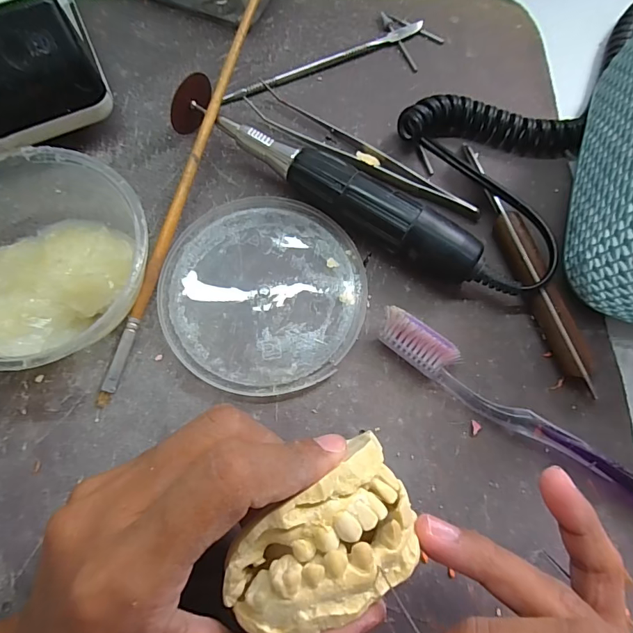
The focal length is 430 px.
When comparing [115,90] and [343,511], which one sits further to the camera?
[115,90]

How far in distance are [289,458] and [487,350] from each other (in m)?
0.138

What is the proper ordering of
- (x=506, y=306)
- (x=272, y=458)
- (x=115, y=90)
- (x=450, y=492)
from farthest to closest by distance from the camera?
(x=115, y=90) → (x=506, y=306) → (x=450, y=492) → (x=272, y=458)

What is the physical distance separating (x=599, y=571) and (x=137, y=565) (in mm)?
151

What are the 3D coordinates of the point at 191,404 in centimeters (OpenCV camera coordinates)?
(-6.1, 4.3, 20.9)

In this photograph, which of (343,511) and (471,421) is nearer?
(343,511)

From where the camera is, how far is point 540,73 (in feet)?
0.872

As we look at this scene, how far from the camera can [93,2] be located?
272 mm

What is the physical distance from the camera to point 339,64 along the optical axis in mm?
266

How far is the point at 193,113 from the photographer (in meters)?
0.238

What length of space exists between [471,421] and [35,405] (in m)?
0.212

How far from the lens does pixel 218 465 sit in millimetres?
112

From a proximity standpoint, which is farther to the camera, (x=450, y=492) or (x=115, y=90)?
(x=115, y=90)

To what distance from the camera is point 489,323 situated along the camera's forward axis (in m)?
0.225

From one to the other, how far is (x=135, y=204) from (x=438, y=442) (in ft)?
0.590

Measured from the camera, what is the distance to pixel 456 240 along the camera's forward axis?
20.7 cm

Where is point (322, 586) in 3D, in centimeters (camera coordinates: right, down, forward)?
(0.2, 7.8, 12.4)

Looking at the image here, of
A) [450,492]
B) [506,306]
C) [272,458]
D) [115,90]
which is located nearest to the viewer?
[272,458]

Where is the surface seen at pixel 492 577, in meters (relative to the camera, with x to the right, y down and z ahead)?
(0.056, 0.084, 0.137)

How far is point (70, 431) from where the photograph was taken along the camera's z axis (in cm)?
20.4

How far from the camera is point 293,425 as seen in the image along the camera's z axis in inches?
8.18

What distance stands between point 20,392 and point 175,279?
0.091 metres

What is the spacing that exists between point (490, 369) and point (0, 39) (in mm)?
275
